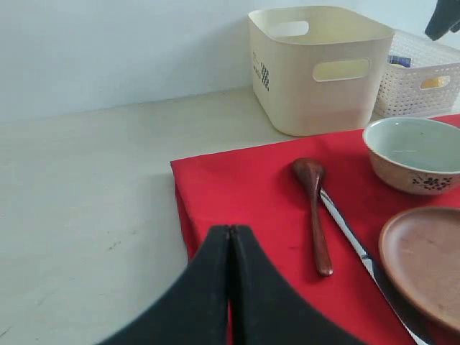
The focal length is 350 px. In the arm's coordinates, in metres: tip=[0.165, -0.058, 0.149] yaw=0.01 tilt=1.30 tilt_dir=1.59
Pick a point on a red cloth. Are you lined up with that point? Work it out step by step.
Red cloth: pixel (248, 186)
Spot straight below the gripper: below the image
Error right in the image ≈ 0.013 m
Error up in the image ≈ 0.247 m
Image right, in the arm's axes = (cos(yaw), sin(yaw)) = (cos(0.01), sin(0.01)) = (1.000, 0.010)
Image up, in the arm's axes = (-sin(yaw), cos(yaw)) = (-0.010, 1.000)
Move = error right × image right + error up × image up = 0.013 × (1.000, 0.010) + 0.247 × (-0.010, 1.000) = (0.011, 0.247) m
Goal = tip + move = (0.165, -0.058) + (0.011, 0.247) = (0.176, 0.189) m
Length of the move = √(0.011² + 0.247²) = 0.247 m
Lined up (within 0.02 m)? 0.247 ≥ 0.02, so no
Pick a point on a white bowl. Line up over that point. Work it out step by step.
White bowl: pixel (414, 152)
Spot straight below the gripper: below the image
Error right in the image ≈ 0.228 m
Error up in the image ≈ 0.295 m
Image right, in the arm's axes = (cos(yaw), sin(yaw)) = (cos(0.01), sin(0.01)) = (1.000, 0.010)
Image up, in the arm's axes = (-sin(yaw), cos(yaw)) = (-0.010, 1.000)
Move = error right × image right + error up × image up = 0.228 × (1.000, 0.010) + 0.295 × (-0.010, 1.000) = (0.225, 0.297) m
Goal = tip + move = (0.165, -0.058) + (0.225, 0.297) = (0.390, 0.239) m
Length of the move = √(0.225² + 0.297²) = 0.373 m
Lined up already (within 0.02 m)? 0.373 ≥ 0.02, so no
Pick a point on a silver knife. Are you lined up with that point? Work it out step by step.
Silver knife: pixel (406, 313)
Spot straight below the gripper: below the image
Error right in the image ≈ 0.135 m
Error up in the image ≈ 0.083 m
Image right, in the arm's axes = (cos(yaw), sin(yaw)) = (cos(0.01), sin(0.01)) = (1.000, 0.010)
Image up, in the arm's axes = (-sin(yaw), cos(yaw)) = (-0.010, 1.000)
Move = error right × image right + error up × image up = 0.135 × (1.000, 0.010) + 0.083 × (-0.010, 1.000) = (0.134, 0.084) m
Goal = tip + move = (0.165, -0.058) + (0.134, 0.084) = (0.299, 0.026) m
Length of the move = √(0.134² + 0.084²) = 0.158 m
Lined up (within 0.02 m)? 0.158 ≥ 0.02, so no
